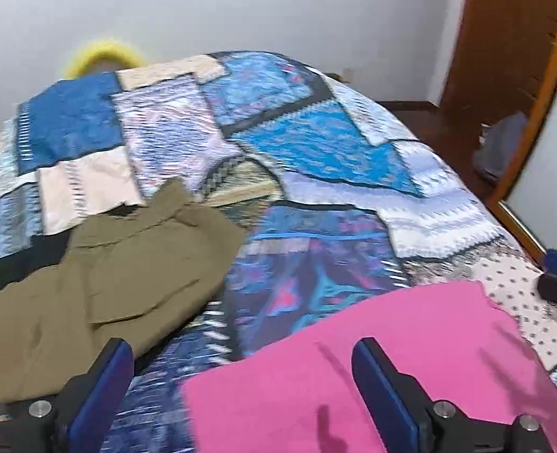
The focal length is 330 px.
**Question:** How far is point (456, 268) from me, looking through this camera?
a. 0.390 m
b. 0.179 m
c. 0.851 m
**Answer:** a.

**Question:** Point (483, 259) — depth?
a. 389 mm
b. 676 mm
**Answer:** a.

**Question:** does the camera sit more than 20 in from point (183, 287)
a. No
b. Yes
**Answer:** a.

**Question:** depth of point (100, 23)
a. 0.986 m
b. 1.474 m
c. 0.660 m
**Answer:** a.

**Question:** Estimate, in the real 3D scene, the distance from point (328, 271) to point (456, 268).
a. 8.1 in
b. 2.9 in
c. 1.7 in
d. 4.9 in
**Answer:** a.

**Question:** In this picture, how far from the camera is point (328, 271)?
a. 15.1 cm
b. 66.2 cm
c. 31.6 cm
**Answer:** c.

